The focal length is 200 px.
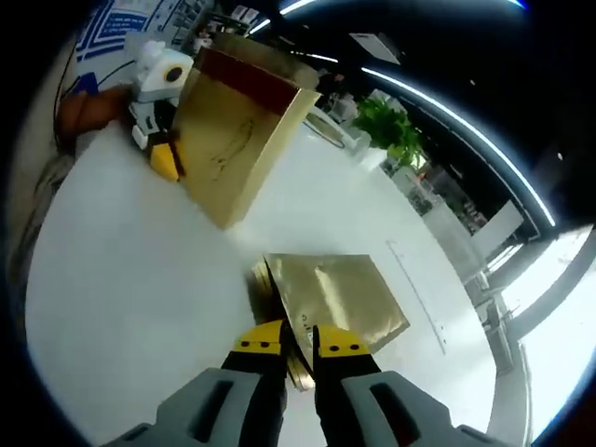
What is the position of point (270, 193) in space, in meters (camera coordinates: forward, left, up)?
(0.284, 0.052, 0.054)

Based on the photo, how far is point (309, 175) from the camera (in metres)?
0.407

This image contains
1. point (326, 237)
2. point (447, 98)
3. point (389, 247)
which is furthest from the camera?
point (447, 98)

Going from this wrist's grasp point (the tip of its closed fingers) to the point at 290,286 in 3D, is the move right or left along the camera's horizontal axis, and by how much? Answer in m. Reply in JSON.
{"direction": "left", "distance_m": 0.024}

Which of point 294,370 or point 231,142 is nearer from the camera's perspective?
point 294,370

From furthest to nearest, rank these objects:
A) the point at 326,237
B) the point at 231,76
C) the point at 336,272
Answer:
the point at 326,237, the point at 336,272, the point at 231,76

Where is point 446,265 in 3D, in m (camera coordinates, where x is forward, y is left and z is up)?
(0.682, -0.598, -0.154)

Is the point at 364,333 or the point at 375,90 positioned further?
the point at 375,90

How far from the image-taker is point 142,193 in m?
0.152

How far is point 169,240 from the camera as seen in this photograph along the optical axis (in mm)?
147

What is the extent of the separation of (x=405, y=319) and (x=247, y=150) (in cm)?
25.8

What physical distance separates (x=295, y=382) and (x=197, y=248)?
0.460 ft

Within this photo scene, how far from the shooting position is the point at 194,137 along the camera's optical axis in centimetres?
15.3

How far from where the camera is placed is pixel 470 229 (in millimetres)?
4133

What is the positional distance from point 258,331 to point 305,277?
0.089 m

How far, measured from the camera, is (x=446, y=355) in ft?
0.876

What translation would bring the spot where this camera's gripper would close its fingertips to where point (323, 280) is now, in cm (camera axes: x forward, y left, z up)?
(6.0, -0.6, 0.6)

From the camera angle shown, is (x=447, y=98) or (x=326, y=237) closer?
(x=326, y=237)

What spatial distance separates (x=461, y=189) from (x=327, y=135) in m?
5.672

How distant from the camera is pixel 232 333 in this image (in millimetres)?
131

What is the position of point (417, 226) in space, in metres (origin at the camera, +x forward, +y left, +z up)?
(0.748, -0.473, 0.013)

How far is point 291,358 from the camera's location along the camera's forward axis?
0.411 ft

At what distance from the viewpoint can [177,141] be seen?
0.542ft

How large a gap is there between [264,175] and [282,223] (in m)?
0.090

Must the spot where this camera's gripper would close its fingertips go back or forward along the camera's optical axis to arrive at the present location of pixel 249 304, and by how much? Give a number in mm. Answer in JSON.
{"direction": "forward", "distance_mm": 29}

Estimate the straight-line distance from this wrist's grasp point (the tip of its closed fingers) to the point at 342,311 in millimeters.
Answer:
53

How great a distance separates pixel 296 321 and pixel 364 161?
82.9cm
